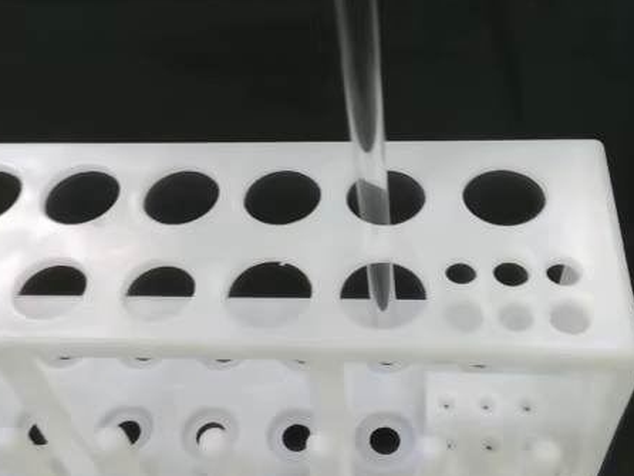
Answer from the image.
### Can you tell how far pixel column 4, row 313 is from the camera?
8.6 inches

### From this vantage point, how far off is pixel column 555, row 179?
9.2 inches

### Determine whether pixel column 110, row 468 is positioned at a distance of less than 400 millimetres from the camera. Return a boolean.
true

